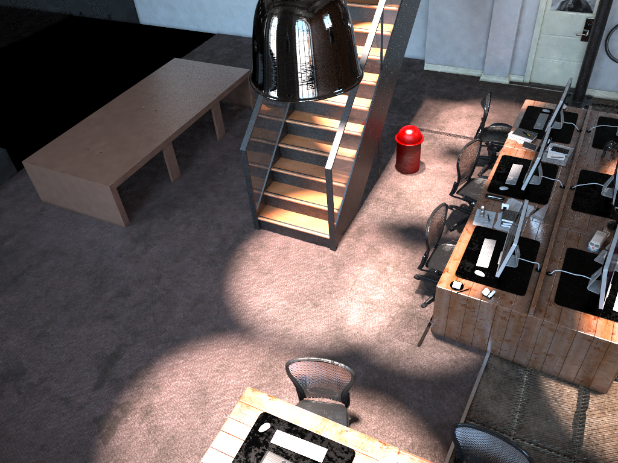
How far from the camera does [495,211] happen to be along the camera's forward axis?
6097mm

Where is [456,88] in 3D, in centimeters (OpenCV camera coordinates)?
(271, -262, 982)

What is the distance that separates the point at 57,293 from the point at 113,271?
2.31 feet

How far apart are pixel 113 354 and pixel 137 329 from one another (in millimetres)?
377

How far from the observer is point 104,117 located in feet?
27.7

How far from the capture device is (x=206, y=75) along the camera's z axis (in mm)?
9315

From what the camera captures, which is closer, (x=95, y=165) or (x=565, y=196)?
(x=565, y=196)

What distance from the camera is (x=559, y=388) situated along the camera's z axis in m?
5.22

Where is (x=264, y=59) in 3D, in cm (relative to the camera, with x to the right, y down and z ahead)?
(-16, -62, 192)

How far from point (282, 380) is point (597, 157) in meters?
4.77

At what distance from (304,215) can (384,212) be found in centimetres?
113

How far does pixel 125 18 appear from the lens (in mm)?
13116

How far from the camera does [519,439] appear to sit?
16.0 feet

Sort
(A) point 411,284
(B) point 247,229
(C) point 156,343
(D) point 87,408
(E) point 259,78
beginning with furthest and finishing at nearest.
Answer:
(B) point 247,229 → (A) point 411,284 → (C) point 156,343 → (D) point 87,408 → (E) point 259,78

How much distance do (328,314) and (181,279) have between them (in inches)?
76.1

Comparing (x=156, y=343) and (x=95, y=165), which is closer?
(x=156, y=343)

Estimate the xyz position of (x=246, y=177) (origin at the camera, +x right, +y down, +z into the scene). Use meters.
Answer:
(-0.78, -0.68, 6.72)

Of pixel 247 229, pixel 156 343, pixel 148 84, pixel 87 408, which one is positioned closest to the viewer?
pixel 87 408

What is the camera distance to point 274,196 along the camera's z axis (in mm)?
7112

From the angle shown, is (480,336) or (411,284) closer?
(480,336)

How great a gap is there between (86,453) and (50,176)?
13.5ft

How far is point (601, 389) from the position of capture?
16.8ft

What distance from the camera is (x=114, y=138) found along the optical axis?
26.1ft
